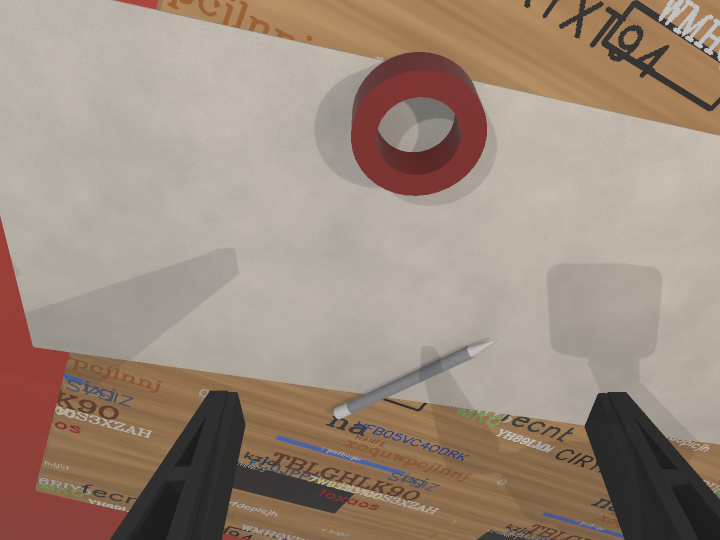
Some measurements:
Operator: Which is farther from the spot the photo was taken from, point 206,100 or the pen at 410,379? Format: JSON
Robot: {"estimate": "pen at 410,379"}
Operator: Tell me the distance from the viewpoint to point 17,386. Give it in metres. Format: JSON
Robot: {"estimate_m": 1.482}
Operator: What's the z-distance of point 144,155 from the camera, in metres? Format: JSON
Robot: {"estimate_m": 0.235}
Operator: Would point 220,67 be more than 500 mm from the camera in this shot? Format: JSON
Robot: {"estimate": false}
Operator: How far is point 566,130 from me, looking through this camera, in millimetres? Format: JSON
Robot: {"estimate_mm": 226}
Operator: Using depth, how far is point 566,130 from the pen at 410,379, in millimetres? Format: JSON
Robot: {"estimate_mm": 164}
